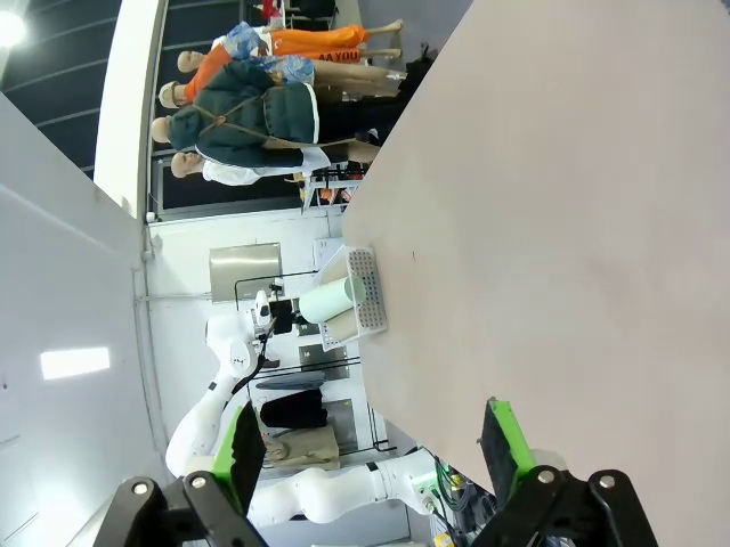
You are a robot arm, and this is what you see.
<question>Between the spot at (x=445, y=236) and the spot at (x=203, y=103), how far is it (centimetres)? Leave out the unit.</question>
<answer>182.6</answer>
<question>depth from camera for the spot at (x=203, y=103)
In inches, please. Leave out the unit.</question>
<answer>73.4</answer>
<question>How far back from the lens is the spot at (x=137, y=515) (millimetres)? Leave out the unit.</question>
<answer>75</answer>
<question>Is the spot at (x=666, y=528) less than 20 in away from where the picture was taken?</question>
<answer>yes</answer>
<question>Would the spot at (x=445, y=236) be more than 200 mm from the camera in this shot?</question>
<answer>yes</answer>
